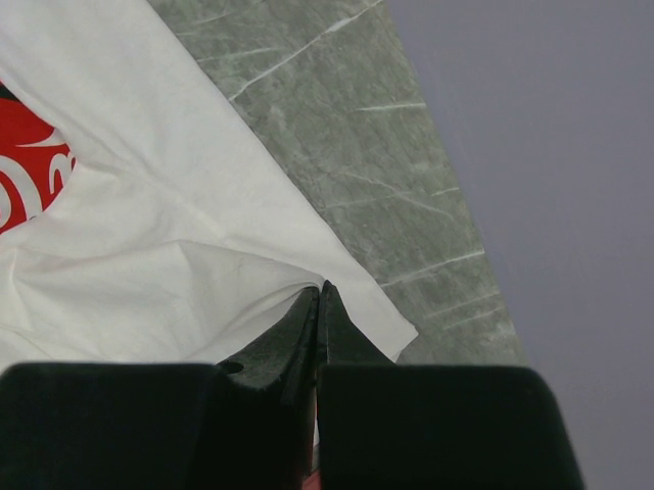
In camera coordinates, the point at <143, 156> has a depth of 26.0 cm.
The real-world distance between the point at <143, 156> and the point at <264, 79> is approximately 10.3 cm.
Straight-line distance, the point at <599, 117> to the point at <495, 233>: 14.7 cm.
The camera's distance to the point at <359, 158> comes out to 33.0 cm.
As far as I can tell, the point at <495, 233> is 37.1 cm from the camera.
